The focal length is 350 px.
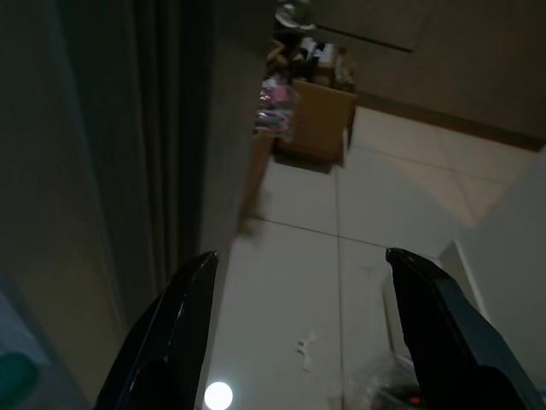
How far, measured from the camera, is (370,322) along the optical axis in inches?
39.48

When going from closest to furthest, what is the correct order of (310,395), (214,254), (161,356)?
1. (161,356)
2. (214,254)
3. (310,395)

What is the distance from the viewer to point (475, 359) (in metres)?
0.065

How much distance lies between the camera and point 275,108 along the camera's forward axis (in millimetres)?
951

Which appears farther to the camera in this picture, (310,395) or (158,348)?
(310,395)

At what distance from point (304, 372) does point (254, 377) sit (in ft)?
0.423

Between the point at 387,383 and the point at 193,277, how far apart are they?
93.9cm

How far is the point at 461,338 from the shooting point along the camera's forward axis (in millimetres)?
70

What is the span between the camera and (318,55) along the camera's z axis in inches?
50.20

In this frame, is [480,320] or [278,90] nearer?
[480,320]

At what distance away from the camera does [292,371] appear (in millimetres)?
866

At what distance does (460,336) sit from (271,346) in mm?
903

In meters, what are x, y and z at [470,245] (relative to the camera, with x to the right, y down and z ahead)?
(0.632, 0.147, 1.106)

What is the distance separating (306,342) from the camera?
924 mm

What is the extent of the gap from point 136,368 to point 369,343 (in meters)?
1.006

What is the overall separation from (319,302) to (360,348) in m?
0.162

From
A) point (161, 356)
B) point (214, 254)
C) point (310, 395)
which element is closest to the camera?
point (161, 356)

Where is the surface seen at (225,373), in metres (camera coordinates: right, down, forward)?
(-0.116, 0.420, 0.833)

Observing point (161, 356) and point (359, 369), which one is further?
point (359, 369)

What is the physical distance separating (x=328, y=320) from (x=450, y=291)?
0.961 m

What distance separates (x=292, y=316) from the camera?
0.966 m

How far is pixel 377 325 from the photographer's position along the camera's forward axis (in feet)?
3.283

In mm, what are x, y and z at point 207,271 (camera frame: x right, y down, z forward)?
(-20, 21, 103)
